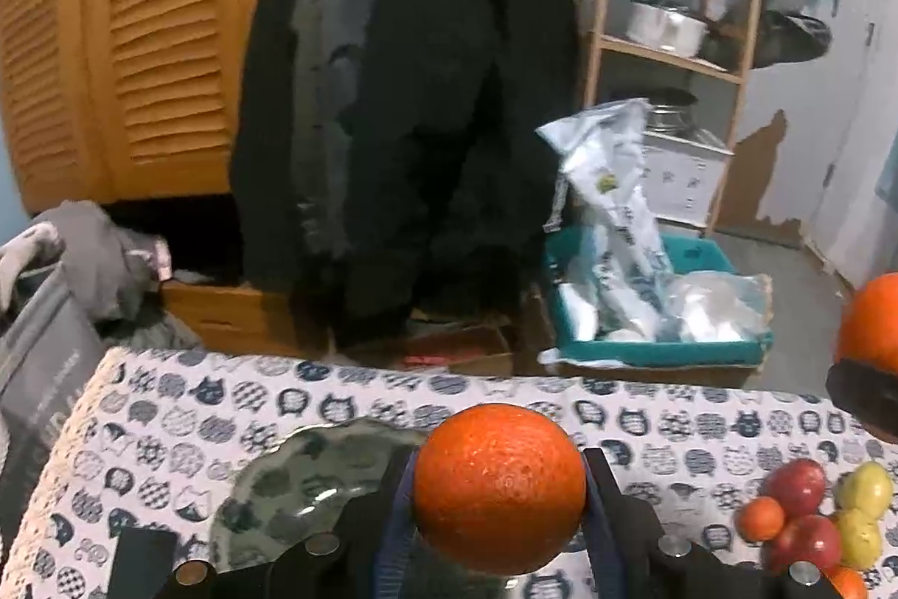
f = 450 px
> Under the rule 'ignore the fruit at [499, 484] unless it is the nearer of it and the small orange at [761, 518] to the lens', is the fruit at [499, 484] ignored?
no
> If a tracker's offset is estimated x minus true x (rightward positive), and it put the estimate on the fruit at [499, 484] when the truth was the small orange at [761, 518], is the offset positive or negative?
negative
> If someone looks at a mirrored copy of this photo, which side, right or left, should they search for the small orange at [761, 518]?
left
